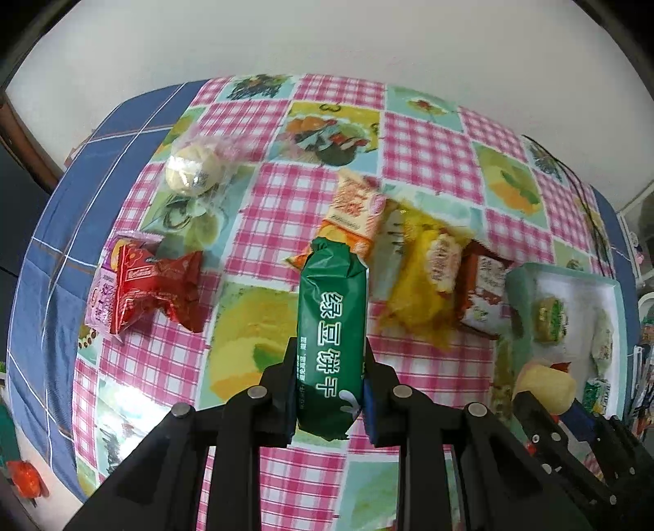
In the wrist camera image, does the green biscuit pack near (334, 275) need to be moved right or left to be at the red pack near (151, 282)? left
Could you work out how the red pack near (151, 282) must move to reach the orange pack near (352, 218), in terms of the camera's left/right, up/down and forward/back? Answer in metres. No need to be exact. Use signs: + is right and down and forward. +0.14, -0.05, +0.03
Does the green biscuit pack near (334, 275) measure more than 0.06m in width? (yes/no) No.
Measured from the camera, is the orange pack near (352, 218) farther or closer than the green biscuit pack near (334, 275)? farther
